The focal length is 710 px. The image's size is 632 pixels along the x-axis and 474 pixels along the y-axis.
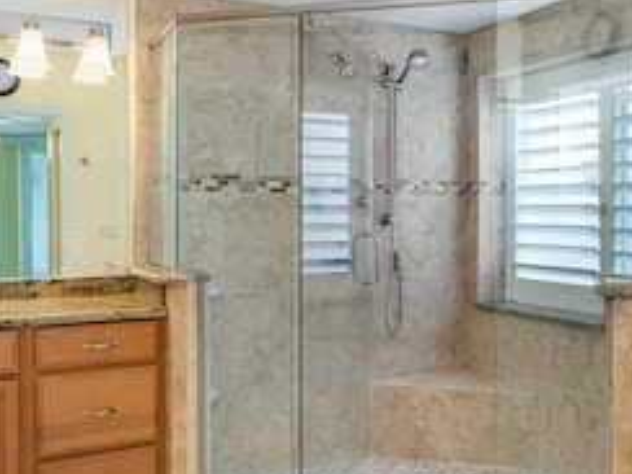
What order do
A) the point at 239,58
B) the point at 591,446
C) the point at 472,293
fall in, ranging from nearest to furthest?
the point at 591,446 < the point at 239,58 < the point at 472,293

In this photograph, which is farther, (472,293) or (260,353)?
(472,293)

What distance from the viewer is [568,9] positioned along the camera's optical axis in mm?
2630

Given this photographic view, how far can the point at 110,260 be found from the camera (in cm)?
314

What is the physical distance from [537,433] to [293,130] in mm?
1595

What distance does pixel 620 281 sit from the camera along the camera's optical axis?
247 cm

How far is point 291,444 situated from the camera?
2985 millimetres

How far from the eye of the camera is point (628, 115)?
2588mm

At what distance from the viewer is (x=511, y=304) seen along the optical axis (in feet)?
10.6

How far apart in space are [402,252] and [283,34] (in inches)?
53.2

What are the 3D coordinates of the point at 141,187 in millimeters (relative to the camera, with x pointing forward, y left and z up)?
(3165, 728, 217)

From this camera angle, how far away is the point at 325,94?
3090 mm

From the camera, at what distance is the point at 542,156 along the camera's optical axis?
2.97m

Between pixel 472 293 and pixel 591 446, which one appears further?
pixel 472 293

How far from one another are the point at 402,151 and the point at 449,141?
0.30 m

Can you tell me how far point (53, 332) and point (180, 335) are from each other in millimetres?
429

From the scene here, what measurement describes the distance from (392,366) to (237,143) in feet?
4.71

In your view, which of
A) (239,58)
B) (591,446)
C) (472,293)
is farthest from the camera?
(472,293)

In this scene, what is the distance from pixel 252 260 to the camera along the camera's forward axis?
2.99m

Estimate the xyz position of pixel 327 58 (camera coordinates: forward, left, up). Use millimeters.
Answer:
(3068, -67, 775)

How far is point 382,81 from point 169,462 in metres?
2.01

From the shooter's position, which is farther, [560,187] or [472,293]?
[472,293]

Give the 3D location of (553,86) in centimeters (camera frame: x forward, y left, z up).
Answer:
(292, -102, 64)
